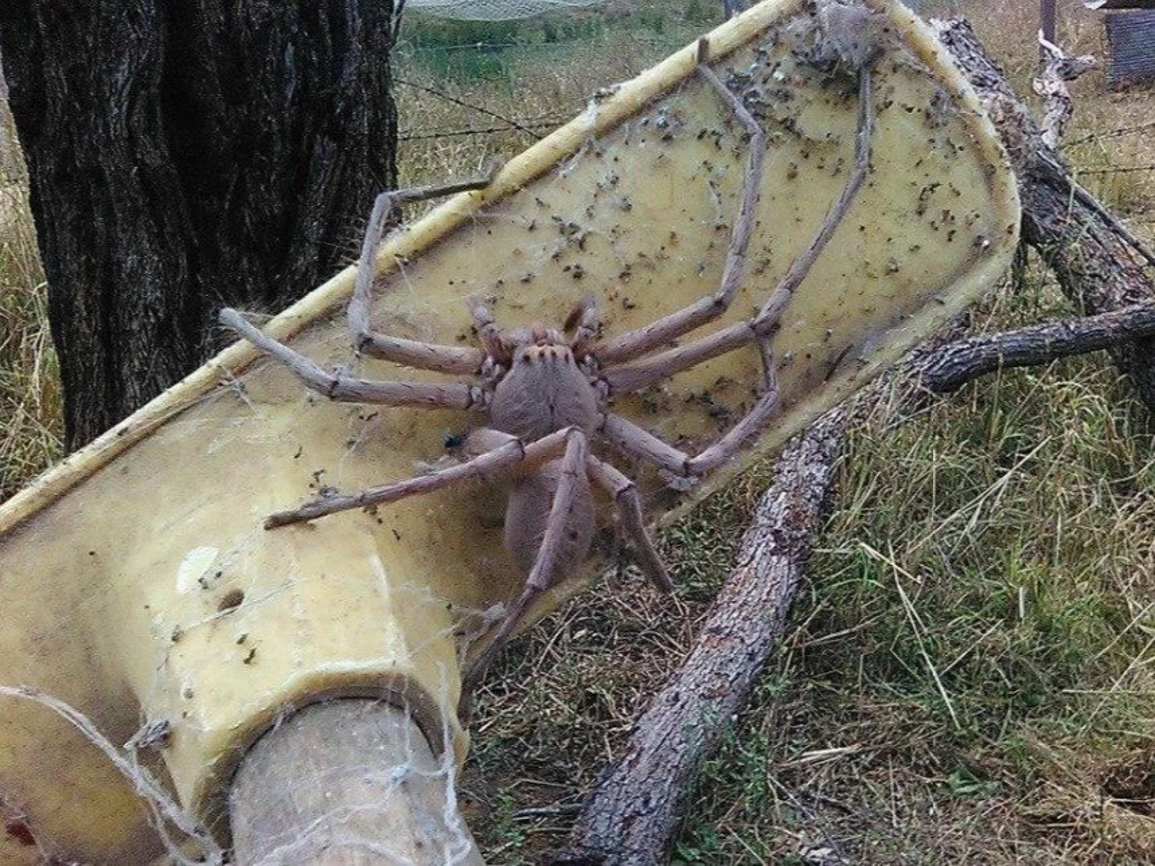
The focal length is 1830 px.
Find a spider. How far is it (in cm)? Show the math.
Pixel: (565, 393)
Edges: (269, 527), (866, 172)
Apparent span = √((866 - 269)² + (527 - 172)²) = 695 px
Physical span ≈ 16.5 cm
Distance = focal length · physical span / apparent span = 1830 · 16.5 / 695 = 43.4 cm
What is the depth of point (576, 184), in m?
0.45
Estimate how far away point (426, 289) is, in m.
0.44
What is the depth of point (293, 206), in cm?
52.6
